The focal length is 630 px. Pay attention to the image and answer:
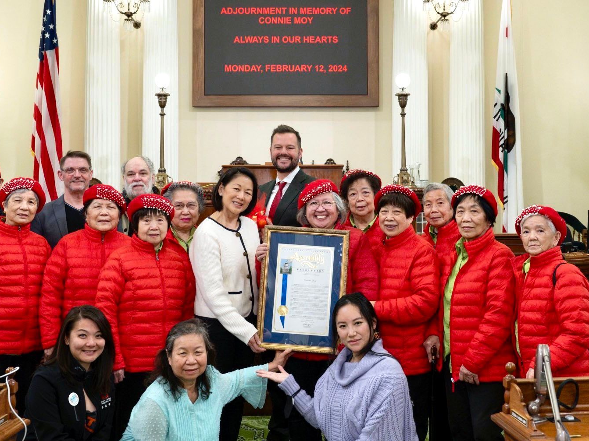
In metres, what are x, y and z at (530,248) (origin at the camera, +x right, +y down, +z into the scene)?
(1.19, 0.14, 3.25)

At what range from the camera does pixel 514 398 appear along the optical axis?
105 inches

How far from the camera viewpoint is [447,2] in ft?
31.0

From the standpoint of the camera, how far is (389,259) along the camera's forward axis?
354cm

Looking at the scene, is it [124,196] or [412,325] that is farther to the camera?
[124,196]

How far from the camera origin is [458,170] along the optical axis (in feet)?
30.6

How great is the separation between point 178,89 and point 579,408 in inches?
311

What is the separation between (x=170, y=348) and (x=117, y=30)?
7501mm

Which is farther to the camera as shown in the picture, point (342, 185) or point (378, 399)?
point (342, 185)

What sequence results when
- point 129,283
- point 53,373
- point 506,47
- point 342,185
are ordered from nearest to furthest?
point 53,373 < point 129,283 < point 342,185 < point 506,47

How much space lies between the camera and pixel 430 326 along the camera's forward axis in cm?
361

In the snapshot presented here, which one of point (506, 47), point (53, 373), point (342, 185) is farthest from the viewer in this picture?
point (506, 47)

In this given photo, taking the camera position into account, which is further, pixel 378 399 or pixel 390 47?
pixel 390 47

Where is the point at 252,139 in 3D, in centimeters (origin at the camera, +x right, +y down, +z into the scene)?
(-64, -123, 959)

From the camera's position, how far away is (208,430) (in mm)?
2878

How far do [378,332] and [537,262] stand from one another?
2.94ft

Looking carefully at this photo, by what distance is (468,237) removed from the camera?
3.44m

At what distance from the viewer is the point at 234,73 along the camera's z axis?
9455 millimetres

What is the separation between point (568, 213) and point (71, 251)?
24.8ft

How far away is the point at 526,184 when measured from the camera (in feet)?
31.6

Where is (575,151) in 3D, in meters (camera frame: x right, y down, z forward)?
(4.17, -1.02, 9.60)

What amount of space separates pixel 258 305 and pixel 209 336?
0.31m

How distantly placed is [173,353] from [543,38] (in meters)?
8.65
